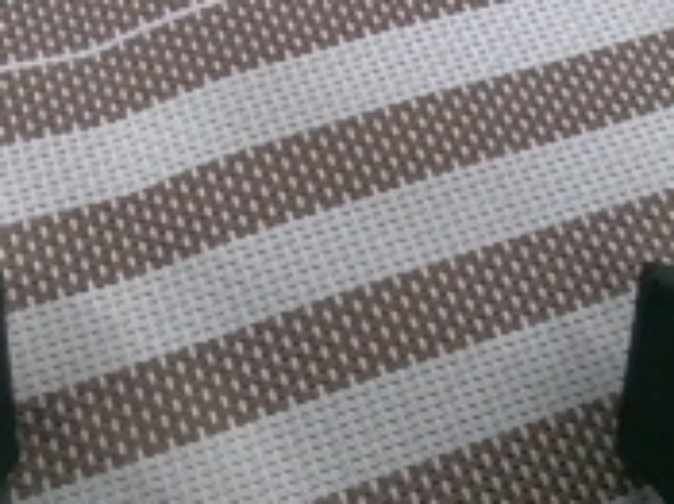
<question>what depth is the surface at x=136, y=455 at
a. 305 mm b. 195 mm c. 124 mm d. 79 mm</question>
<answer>c</answer>
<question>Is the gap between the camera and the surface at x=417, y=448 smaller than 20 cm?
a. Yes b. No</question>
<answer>a</answer>
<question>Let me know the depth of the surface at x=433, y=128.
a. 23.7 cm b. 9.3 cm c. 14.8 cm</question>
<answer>c</answer>
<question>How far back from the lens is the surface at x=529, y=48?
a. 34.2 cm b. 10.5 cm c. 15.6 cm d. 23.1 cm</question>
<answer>c</answer>
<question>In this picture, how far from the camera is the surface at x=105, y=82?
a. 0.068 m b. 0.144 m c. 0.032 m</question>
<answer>b</answer>
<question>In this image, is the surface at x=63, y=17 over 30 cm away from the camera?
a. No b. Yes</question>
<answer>a</answer>
